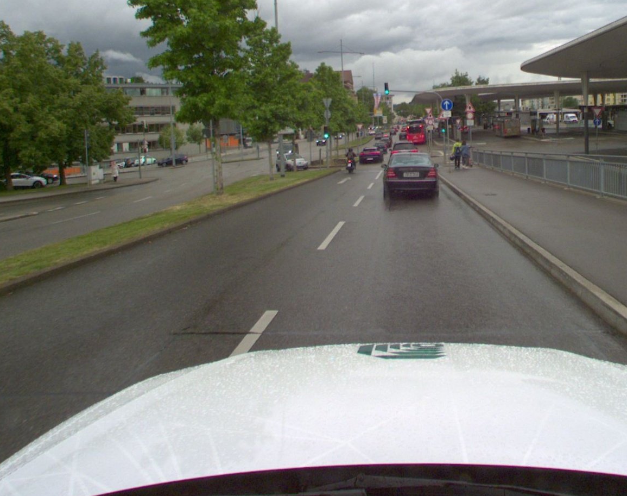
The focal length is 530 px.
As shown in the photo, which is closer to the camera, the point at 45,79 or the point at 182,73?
the point at 182,73

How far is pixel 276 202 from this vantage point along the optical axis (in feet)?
50.7

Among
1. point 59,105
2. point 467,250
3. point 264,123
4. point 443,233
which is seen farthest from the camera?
point 59,105

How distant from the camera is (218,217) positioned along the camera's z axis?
1245cm

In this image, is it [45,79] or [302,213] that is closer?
[302,213]

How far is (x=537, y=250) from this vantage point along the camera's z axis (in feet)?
22.0

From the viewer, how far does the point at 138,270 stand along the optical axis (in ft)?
24.7

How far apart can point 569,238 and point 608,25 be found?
1995cm

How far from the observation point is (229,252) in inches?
329

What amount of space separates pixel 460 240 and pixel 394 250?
1311mm

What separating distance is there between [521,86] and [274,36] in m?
52.6

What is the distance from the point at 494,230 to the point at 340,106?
35868 millimetres

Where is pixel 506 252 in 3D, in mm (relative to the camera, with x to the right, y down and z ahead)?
(2783, 83, 7368)

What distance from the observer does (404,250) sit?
7825mm

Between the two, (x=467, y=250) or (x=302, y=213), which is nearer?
(x=467, y=250)

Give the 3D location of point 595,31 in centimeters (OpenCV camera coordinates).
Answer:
(1398, -1038, 2298)

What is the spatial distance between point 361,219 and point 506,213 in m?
3.06

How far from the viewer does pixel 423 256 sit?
735 centimetres

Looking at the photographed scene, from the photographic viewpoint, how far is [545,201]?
1155 cm

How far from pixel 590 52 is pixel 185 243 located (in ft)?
92.0

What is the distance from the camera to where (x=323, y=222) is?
36.8 ft

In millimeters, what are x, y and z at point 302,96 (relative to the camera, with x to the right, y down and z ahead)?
(-649, -9051, 31666)

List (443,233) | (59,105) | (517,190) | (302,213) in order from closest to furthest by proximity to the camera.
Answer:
(443,233) < (302,213) < (517,190) < (59,105)
